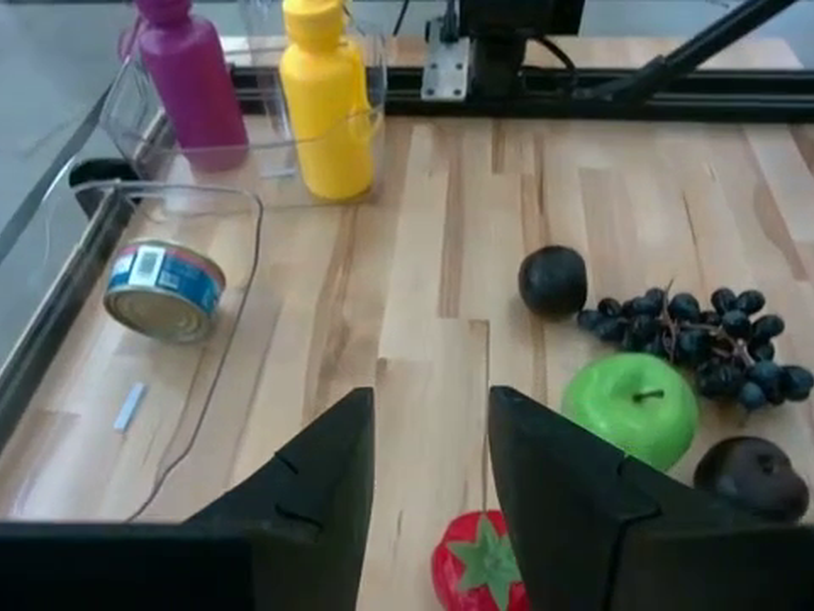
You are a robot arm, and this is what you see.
(1) depth from camera for the can at pixel column 165, row 291
Solution: 39.1 cm.
(2) How far to the left or right of where the gripper is pointing is the can at pixel column 165, row 291?
Solution: Left 16.8 cm.
